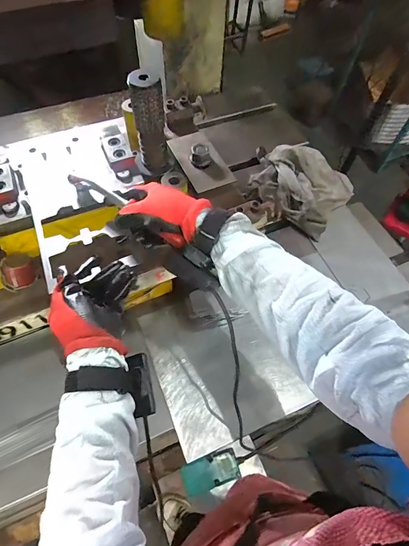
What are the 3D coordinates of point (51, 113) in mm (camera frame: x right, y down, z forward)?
(-580, -605, 1273)

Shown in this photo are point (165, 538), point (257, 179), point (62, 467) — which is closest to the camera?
point (62, 467)

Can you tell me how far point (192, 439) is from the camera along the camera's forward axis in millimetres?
538

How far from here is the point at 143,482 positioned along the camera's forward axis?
46.05 inches

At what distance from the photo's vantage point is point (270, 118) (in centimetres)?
101.4

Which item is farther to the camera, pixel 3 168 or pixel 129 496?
pixel 3 168

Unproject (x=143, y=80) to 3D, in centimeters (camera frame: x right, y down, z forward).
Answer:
(-8.6, -26.9, 46.8)

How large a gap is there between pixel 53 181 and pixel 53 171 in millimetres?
22

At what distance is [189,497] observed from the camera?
3.746 feet

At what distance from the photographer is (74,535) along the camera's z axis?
27.1 cm

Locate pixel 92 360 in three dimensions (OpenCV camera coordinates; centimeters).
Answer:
(-11.2, 8.8, 33.8)

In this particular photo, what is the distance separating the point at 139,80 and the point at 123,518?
1.671 ft

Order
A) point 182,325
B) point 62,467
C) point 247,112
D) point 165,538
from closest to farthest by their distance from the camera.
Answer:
point 62,467 → point 182,325 → point 247,112 → point 165,538

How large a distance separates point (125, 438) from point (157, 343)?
28.1 centimetres

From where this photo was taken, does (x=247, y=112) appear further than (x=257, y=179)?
Yes

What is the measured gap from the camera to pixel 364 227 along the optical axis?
78.6 cm

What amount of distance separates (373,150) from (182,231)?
2511 millimetres

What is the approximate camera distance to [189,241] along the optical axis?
15.70 inches

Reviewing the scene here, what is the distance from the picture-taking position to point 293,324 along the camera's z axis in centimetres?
33.3

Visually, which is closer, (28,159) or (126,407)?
(126,407)

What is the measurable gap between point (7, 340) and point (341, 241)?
66.0cm

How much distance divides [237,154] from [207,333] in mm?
636

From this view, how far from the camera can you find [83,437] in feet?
1.00
